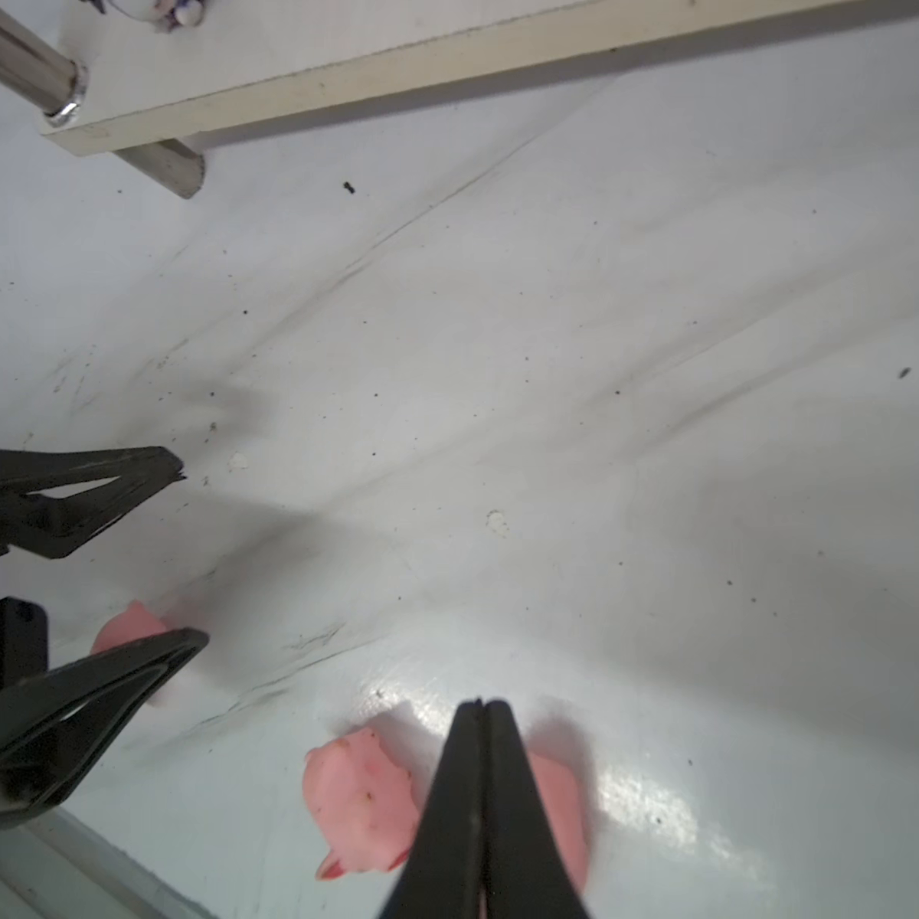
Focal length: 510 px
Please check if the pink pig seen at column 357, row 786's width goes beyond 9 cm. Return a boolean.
false
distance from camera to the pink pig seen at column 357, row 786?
approx. 17.0 cm
